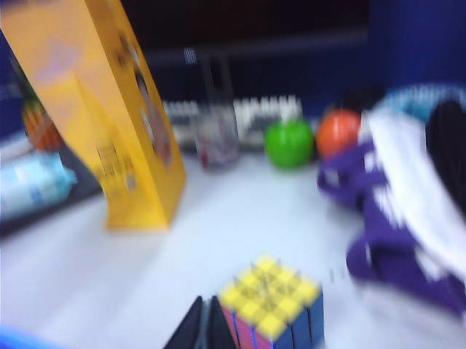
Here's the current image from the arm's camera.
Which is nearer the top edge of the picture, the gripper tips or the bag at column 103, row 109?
the bag at column 103, row 109
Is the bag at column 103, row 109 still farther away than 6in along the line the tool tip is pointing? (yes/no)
yes
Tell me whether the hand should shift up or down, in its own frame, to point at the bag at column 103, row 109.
down
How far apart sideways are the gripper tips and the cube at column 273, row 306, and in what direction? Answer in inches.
1.3 to the right
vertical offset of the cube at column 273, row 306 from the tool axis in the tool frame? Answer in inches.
4.8 down
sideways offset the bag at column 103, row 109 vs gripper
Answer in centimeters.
14.6 to the left
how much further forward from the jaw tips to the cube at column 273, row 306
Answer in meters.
0.089
